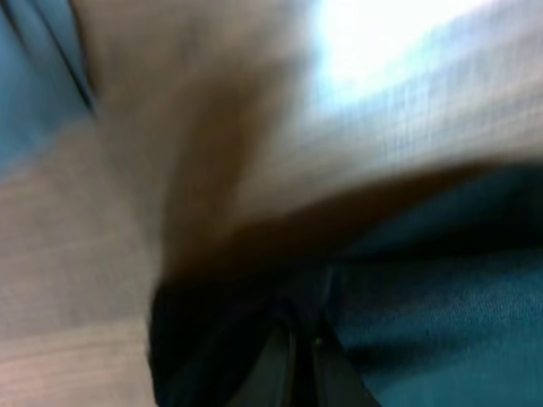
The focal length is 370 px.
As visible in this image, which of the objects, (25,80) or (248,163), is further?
(248,163)

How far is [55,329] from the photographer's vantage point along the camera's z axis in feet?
0.635

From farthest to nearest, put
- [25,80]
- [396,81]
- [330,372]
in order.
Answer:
[396,81] > [25,80] > [330,372]

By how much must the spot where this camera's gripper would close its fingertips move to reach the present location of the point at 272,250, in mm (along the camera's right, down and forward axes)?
(-8, -13, 74)

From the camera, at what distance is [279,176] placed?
0.508 ft

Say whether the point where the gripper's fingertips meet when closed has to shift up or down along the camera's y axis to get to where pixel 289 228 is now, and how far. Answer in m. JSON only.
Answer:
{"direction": "up", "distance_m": 0.023}

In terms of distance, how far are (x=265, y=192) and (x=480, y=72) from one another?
9.7 centimetres

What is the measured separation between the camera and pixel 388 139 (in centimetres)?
14.6

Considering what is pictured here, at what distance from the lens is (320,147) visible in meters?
0.149

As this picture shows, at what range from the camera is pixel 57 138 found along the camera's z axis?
0.153m

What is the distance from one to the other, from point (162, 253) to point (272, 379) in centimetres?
12.1

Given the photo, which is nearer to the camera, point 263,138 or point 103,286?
point 263,138

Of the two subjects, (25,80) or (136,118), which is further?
(136,118)

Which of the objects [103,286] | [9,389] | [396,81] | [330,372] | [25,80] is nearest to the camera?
[330,372]

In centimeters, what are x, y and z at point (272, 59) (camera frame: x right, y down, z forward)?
(0.0, -5.3, 13.7)

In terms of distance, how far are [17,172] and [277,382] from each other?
0.150m

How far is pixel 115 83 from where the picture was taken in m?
0.143

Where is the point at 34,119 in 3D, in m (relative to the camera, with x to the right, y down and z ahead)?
(-0.074, -0.026, 0.122)

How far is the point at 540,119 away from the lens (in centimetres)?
13.9

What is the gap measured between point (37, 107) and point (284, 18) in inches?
3.36

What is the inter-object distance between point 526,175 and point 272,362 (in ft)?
0.456

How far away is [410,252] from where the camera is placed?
15.9 cm

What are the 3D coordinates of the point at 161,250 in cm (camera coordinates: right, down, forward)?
(-4.9, 2.1, 17.2)

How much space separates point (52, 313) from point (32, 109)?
0.114 m

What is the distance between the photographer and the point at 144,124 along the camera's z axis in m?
0.149

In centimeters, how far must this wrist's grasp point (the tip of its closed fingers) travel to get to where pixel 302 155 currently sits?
7.8

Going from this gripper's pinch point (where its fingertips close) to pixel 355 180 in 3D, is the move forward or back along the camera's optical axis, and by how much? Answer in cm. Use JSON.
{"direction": "forward", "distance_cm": 5.9}
